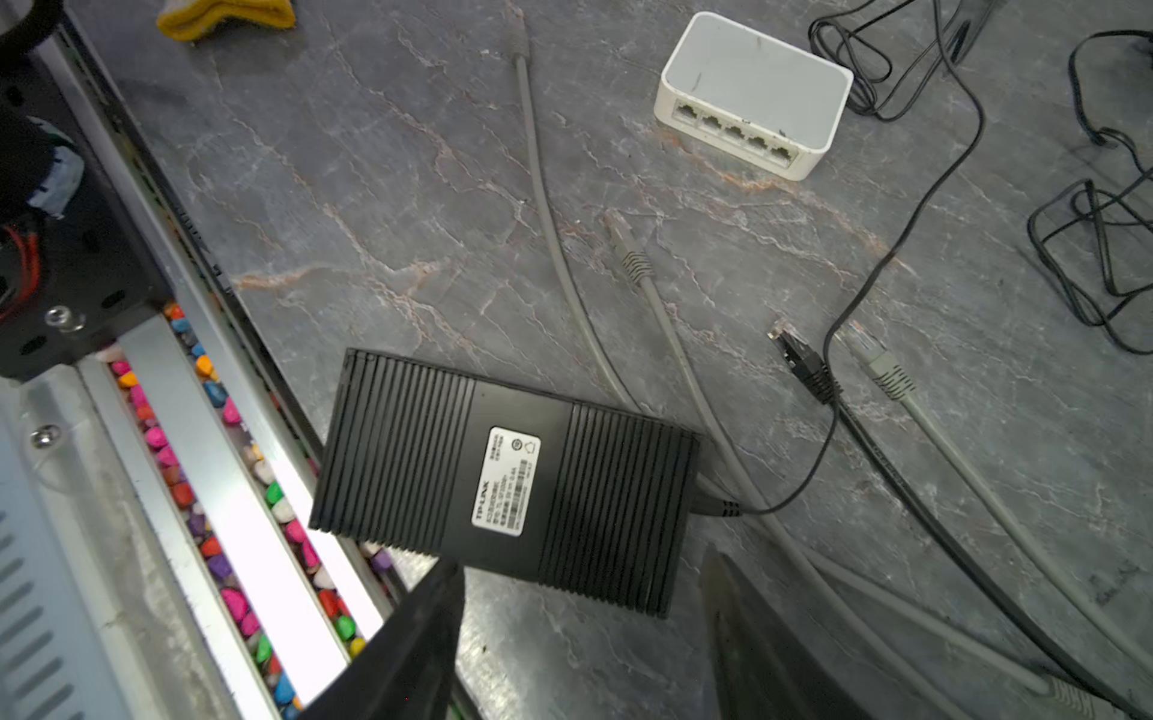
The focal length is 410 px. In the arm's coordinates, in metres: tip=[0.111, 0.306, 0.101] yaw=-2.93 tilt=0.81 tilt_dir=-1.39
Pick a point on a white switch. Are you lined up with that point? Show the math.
White switch: at (755, 93)
Where the gripper would land if lowered vertically: (572, 546)
Offset right in the picture ≈ 0.107 m
Offset up in the picture ≈ 0.225 m
Picture right, in the arm's axes = (cos(yaw), sin(yaw)) = (cos(-2.93), sin(-2.93)) = (-0.978, -0.210)
Picture up, in the arm's axes = (-sin(yaw), cos(yaw)) = (0.210, -0.978)
Move = offset right × picture right + offset up × picture up = 0.107 × (-0.978, -0.210) + 0.225 × (0.210, -0.978) = (-0.057, -0.243) m
New position = tip + move = (0.111, 0.306) + (-0.057, -0.243) = (0.054, 0.063) m
Distance to move = √((-0.057)² + (-0.243)²) = 0.250 m
Lined up (within 0.02 m)? 0.250 ≥ 0.02, so no
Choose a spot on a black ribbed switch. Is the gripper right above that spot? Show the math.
Black ribbed switch: at (505, 480)
Where the gripper would land if lowered vertically: (572, 546)
Offset right in the picture ≈ -0.027 m
Offset up in the picture ≈ 0.023 m
Picture right, in the arm's axes = (cos(yaw), sin(yaw)) = (cos(-2.93), sin(-2.93)) = (-0.978, -0.210)
Picture up, in the arm's axes = (-sin(yaw), cos(yaw)) = (0.210, -0.978)
Move = offset right × picture right + offset up × picture up = -0.027 × (-0.978, -0.210) + 0.023 × (0.210, -0.978) = (0.031, -0.017) m
New position = tip + move = (0.111, 0.306) + (0.031, -0.017) = (0.142, 0.289) m
Distance to move = √(0.031² + (-0.017)²) = 0.035 m
Lined up (within 0.02 m)? 0.035 ≥ 0.02, so no
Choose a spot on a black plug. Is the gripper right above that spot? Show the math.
Black plug: at (799, 359)
Where the gripper would land if lowered vertically: (572, 546)
Offset right in the picture ≈ 0.114 m
Offset up in the picture ≈ 0.077 m
Picture right, in the arm's axes = (cos(yaw), sin(yaw)) = (cos(-2.93), sin(-2.93)) = (-0.978, -0.210)
Picture up, in the arm's axes = (-sin(yaw), cos(yaw)) = (0.210, -0.978)
Move = offset right × picture right + offset up × picture up = 0.114 × (-0.978, -0.210) + 0.077 × (0.210, -0.978) = (-0.095, -0.099) m
New position = tip + move = (0.111, 0.306) + (-0.095, -0.099) = (0.016, 0.207) m
Distance to move = √((-0.095)² + (-0.099)²) = 0.137 m
Lined up (within 0.02 m)? 0.137 ≥ 0.02, so no
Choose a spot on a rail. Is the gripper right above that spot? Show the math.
Rail: at (206, 474)
Where the gripper would land if lowered vertically: (572, 546)
Offset right in the picture ≈ -0.167 m
Offset up in the picture ≈ 0.027 m
Picture right, in the arm's axes = (cos(yaw), sin(yaw)) = (cos(-2.93), sin(-2.93)) = (-0.978, -0.210)
Picture up, in the arm's axes = (-sin(yaw), cos(yaw)) = (0.210, -0.978)
Move = offset right × picture right + offset up × picture up = -0.167 × (-0.978, -0.210) + 0.027 × (0.210, -0.978) = (0.169, 0.009) m
New position = tip + move = (0.111, 0.306) + (0.169, 0.009) = (0.280, 0.315) m
Distance to move = √(0.169² + 0.009²) = 0.169 m
Lined up (within 0.02 m)? 0.169 ≥ 0.02, so no
